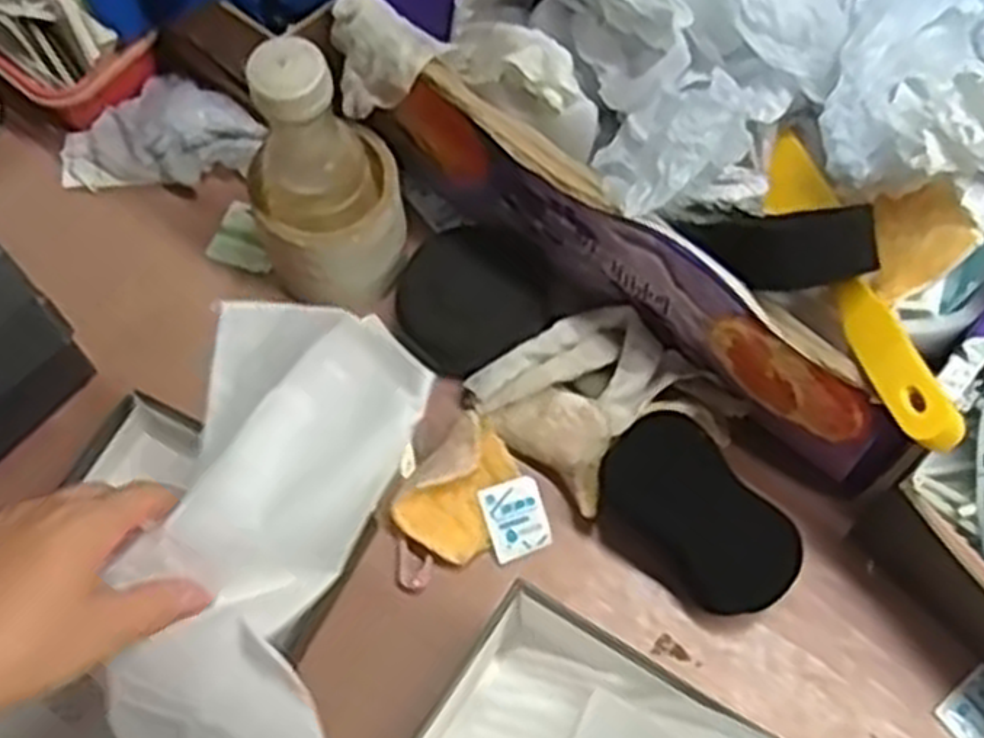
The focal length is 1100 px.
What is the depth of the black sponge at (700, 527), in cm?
63.5
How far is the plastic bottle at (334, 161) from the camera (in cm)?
62.1
